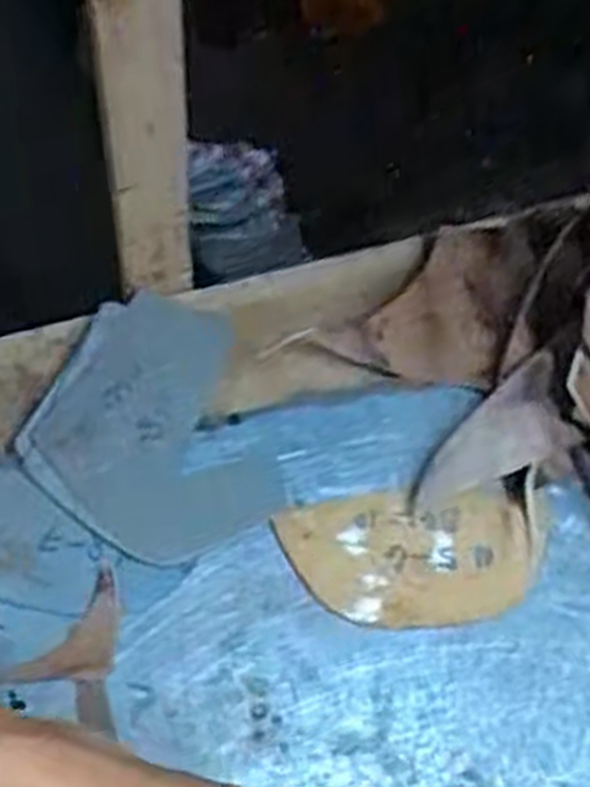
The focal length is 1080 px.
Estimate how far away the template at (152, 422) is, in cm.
54.8
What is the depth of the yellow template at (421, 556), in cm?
51.9
